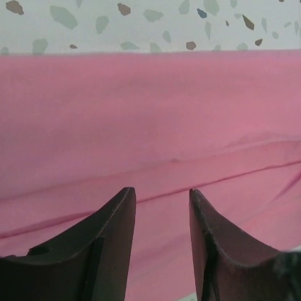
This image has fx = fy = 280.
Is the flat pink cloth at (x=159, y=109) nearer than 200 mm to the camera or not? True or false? false
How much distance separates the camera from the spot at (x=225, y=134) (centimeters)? Maybe 27.4 cm.
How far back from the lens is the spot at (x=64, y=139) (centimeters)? The depth is 22.3 cm.
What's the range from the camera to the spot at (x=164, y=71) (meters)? Its depth is about 0.244 m.
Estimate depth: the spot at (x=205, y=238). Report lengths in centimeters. Approximately 8.1 cm.
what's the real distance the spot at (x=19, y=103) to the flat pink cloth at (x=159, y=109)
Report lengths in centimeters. ~10.9 cm
